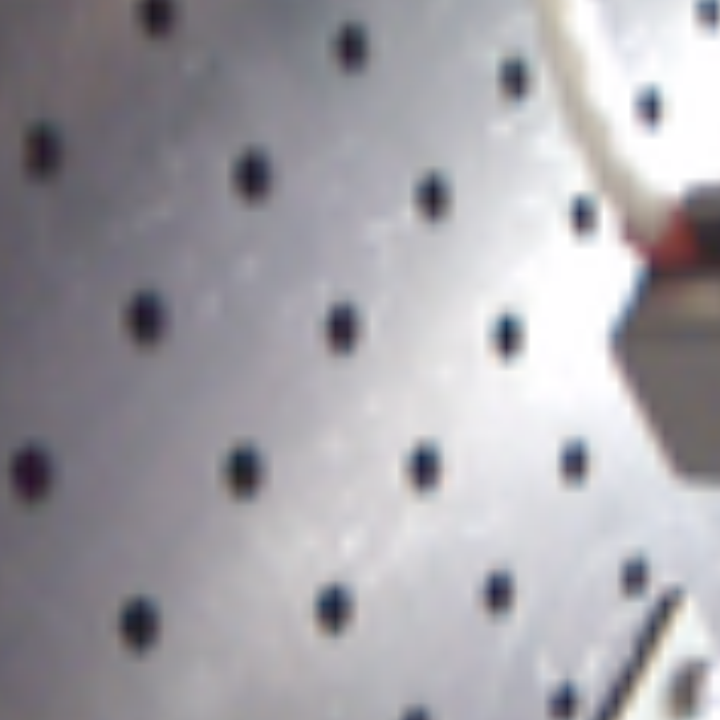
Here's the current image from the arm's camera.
Q: What is the Euclidean distance between the point at x=591, y=396 and the point at x=445, y=335?
a) 3.6 cm
b) 7.4 cm
A: a) 3.6 cm
Q: Could you figure out which of the point at x=30, y=384 and the point at x=408, y=152 is farther away?
a) the point at x=30, y=384
b) the point at x=408, y=152
A: b) the point at x=408, y=152
Q: From the viewpoint of this shot, is the point at x=152, y=347 under 8.8 cm away?
a) Yes
b) No
A: b) No
Q: More than 13 cm between the camera and the point at x=213, y=591?
a) Yes
b) No
A: a) Yes
Q: What's the distance from my viewpoint to the point at x=591, y=396?
a) 45.9 cm
b) 87.2 cm
c) 24.2 cm
A: c) 24.2 cm
